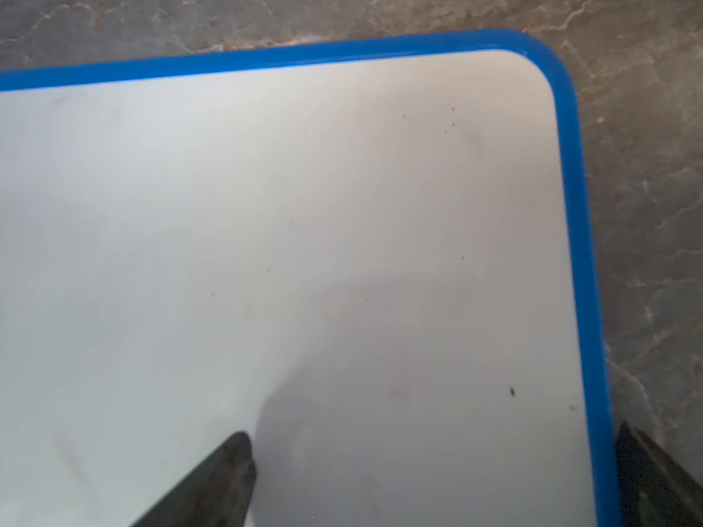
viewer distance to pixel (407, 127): 4.4 inches.
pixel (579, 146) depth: 3.9 inches.
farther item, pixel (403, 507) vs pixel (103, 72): Pixel (103, 72).
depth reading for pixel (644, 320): 3.6 inches.
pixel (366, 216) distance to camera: 4.4 inches.
